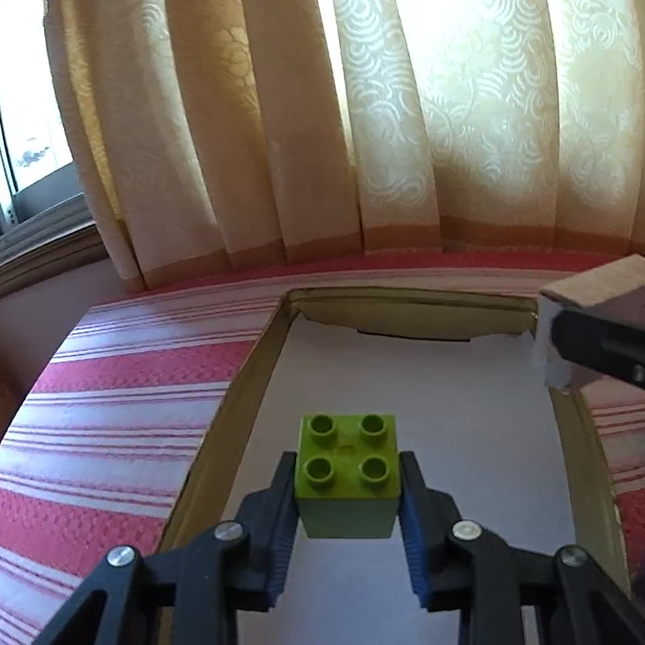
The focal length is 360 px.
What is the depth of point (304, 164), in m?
0.33
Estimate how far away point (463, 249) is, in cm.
42.6
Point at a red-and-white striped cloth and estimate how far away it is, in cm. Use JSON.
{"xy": [120, 393], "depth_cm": 27.7}
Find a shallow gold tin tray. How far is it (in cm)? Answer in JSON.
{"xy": [234, 415], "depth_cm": 19.8}
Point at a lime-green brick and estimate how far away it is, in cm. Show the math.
Location: (347, 474)
Opposite edges: (293, 476), (400, 476)
Size in the image = 400 - 293 = 107 px
Actual size ≈ 3.1 cm
Distance from the camera = focal length · actual size / size in the image = 360 · 3.1 / 107 = 10.4 cm
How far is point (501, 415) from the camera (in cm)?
22.1
